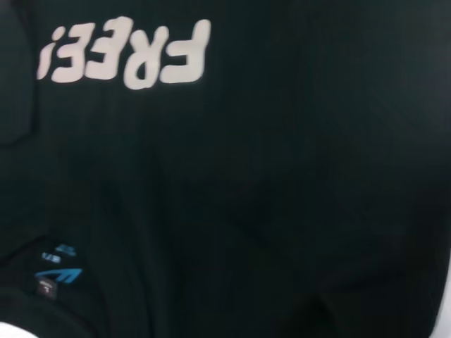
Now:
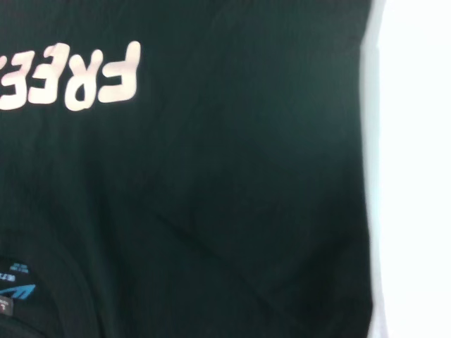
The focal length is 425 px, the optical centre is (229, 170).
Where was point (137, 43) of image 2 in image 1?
[206, 21]
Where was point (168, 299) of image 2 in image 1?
[226, 302]
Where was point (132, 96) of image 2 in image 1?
[197, 78]
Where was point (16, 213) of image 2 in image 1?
[66, 192]
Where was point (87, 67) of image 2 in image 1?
[150, 44]
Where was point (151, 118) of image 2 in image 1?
[218, 104]
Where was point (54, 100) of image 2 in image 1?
[113, 76]
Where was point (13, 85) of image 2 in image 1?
[70, 57]
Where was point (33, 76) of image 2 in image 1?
[92, 49]
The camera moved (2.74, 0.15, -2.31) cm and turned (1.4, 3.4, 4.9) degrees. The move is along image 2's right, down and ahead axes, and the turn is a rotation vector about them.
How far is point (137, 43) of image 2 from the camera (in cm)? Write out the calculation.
In image 1: (206, 21)
Lens distortion: small
With the camera's turn undone = (206, 21) rotated by (-1.4, -3.4, -4.9) degrees = (169, 35)
Disparity in x = 169 - 137 = 32 px
Pixels from centre = 169 - 229 = -60 px
Depth = (focal length · move right - pixels from centre · move ahead) / disparity = (425 · 2.74 - (-60) · (-2.31)) / 32 = (1164.5 - 138.6) / 32 = 1025.9 / 32 = 32.1 cm
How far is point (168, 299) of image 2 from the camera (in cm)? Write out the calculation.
In image 1: (226, 302)
Lens distortion: small
With the camera's turn undone = (226, 302) rotated by (-1.4, -3.4, -4.9) degrees = (212, 315)
Disparity in x = 212 - 168 = 44 px
Pixels from centre = 212 - 229 = -17 px
Depth = (focal length · move right - pixels from centre · move ahead) / disparity = (425 · 2.74 - (-17) · (-2.31)) / 44 = (1164.5 - 39.27) / 44 = 1125.23 / 44 = 25.6 cm
